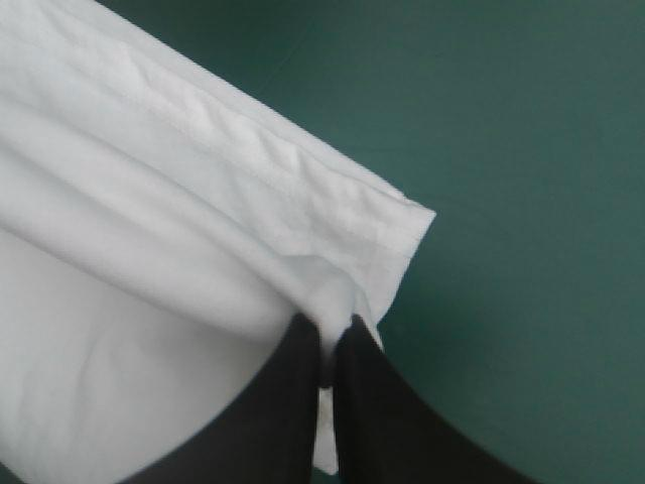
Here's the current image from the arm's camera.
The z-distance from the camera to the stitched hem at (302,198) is 18.8 cm.
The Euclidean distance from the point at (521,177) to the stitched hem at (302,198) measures 8.3 cm.
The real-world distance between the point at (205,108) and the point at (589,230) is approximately 15.1 cm.
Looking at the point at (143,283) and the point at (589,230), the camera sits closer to the point at (143,283).
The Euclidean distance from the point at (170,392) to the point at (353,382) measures 9.3 cm.
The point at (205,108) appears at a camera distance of 19.0 cm.
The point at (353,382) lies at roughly 8.7 cm from the camera.
